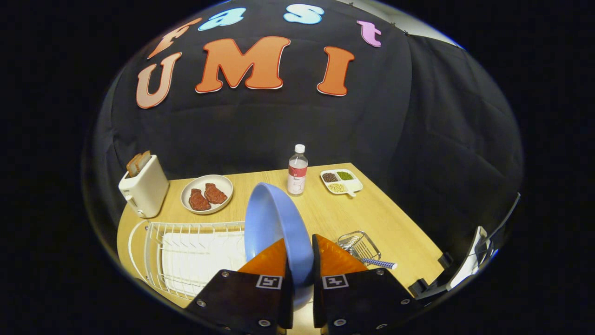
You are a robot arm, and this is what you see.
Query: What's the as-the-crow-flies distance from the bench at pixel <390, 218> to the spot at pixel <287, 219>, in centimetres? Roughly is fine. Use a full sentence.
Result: The segment joining the bench at pixel <390, 218> and the spot at pixel <287, 219> has a length of 47 cm.
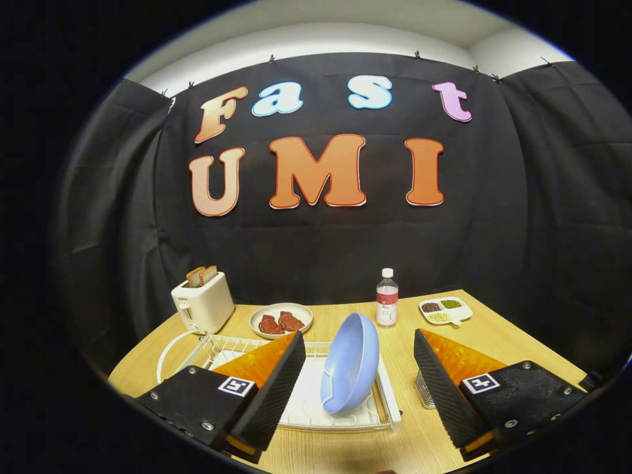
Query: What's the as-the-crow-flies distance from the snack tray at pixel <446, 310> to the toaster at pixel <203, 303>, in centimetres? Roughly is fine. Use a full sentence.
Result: The segment joining the snack tray at pixel <446, 310> and the toaster at pixel <203, 303> has a length of 68 cm.
